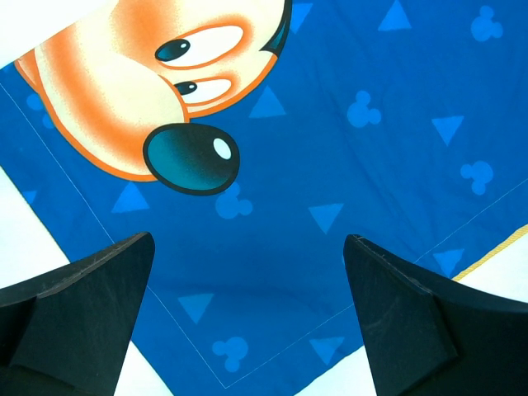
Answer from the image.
In the left-right direction, the blue cloth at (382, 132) is displaced from the claw by 12.5 cm to the right.
